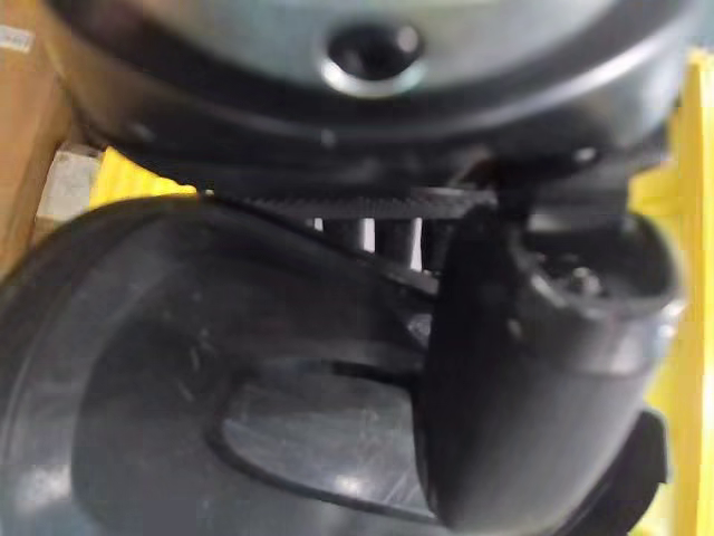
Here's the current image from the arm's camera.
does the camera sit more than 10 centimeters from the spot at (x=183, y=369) no
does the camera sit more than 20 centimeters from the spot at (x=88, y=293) no
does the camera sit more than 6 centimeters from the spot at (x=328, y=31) no
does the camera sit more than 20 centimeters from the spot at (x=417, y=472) no
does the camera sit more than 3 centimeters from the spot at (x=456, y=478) yes
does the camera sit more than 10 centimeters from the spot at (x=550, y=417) no
